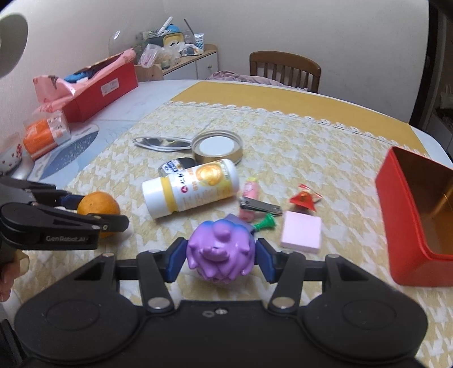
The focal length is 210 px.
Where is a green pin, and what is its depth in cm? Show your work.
Pixel: (264, 222)
Opposite edges: (257, 231), (274, 218)
Apparent size = √((274 − 257)² + (231 − 218)²) = 21 px
Actual size ≈ 2.4 cm
Distance from the camera = focal length × actual size ÷ apparent size = 210 × 2.4 ÷ 21 = 24.0 cm
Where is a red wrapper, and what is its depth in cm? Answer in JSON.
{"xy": [304, 199], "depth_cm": 22.7}
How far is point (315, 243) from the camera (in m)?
0.20
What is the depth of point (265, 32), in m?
0.93
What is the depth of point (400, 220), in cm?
17.5
